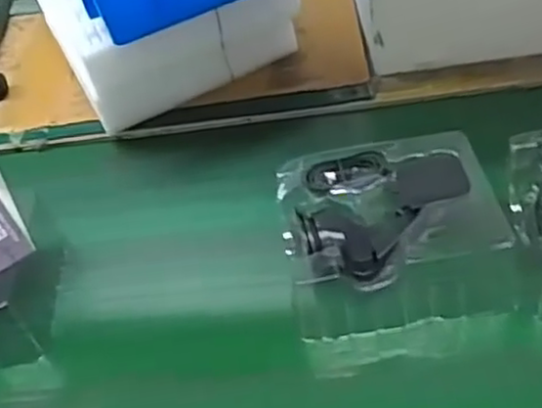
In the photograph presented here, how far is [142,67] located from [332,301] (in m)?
0.383

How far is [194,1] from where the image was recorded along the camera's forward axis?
0.747 meters

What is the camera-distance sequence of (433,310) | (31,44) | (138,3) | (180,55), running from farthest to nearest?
1. (31,44)
2. (180,55)
3. (138,3)
4. (433,310)

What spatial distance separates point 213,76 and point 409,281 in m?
0.403

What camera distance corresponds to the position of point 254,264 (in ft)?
2.757

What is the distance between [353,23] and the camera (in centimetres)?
92.7

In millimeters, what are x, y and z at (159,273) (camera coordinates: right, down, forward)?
(-134, 81, 809)

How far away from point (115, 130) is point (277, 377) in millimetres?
372

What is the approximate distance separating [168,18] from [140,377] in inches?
16.45

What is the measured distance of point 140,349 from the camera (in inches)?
31.50

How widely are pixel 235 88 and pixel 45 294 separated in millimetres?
372

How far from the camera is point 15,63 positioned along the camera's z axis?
101.8cm

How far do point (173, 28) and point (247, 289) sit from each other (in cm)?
33.1

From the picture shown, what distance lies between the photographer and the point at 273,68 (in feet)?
2.923

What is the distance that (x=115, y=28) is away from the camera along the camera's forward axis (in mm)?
748

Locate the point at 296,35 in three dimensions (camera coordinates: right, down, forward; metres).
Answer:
(0.035, -0.230, 0.900)

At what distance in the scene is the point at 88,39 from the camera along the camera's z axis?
79.3cm

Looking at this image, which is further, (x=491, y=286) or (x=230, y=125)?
(x=230, y=125)

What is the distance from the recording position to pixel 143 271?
2.623 ft

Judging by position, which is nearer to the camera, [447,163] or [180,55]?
[447,163]

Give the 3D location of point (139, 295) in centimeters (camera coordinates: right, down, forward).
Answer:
(-15.5, 10.6, 79.7)

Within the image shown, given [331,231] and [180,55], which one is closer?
[331,231]

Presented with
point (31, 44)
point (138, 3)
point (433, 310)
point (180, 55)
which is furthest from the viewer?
point (31, 44)
